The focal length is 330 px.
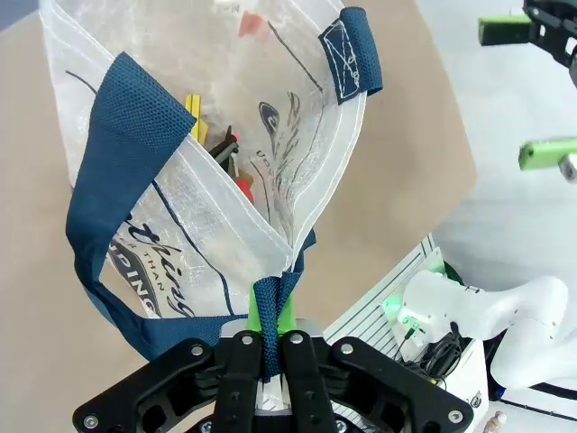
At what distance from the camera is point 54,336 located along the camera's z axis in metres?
0.311

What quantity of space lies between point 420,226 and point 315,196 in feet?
1.614

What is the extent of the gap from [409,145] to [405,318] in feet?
1.371

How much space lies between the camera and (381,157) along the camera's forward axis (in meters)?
0.508

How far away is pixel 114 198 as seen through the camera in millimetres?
132

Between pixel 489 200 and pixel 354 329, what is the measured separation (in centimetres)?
50.8

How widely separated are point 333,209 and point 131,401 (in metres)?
0.419

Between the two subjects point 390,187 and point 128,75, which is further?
point 390,187

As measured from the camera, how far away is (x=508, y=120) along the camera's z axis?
2.003 feet

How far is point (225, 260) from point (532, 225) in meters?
0.885

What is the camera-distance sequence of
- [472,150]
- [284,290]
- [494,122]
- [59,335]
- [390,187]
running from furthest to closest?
[472,150] → [494,122] → [390,187] → [59,335] → [284,290]

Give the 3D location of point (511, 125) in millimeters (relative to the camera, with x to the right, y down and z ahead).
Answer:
(518, -220, 611)

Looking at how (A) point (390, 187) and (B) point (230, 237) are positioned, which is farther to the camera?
(A) point (390, 187)

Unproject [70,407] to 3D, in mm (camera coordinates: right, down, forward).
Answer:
(-295, 253, 320)

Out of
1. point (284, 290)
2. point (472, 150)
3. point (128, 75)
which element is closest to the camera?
point (128, 75)

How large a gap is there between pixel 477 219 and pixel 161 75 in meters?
0.886

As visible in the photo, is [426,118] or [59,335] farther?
[426,118]

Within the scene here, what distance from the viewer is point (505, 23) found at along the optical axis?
143 millimetres

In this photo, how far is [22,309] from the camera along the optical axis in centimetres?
29.0

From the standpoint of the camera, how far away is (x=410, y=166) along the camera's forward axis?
21.31 inches

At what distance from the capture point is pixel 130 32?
315mm

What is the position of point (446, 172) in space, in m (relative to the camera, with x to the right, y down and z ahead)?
(0.315, -0.096, 0.593)

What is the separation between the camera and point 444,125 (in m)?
0.579
